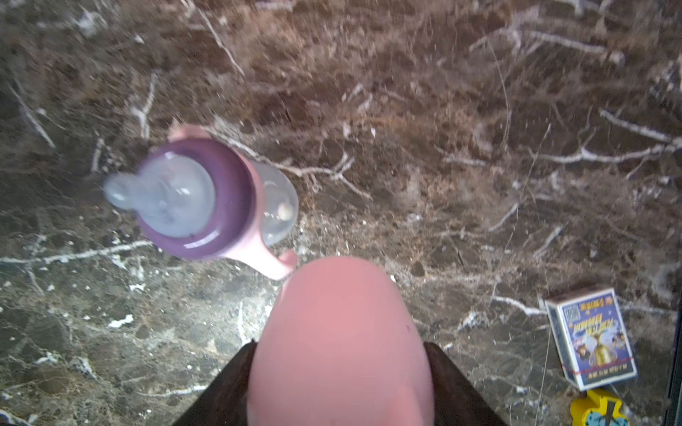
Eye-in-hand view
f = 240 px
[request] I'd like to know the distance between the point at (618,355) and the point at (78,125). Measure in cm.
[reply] 64 centimeters.
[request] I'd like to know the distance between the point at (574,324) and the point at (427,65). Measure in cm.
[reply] 30 centimeters.
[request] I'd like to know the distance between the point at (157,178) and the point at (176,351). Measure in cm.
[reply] 26 centimeters.
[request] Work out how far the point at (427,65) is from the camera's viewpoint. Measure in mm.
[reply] 268 millimeters.
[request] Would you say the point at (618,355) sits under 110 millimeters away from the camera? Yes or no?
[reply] No.
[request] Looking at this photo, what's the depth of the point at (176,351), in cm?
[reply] 28 centimeters.
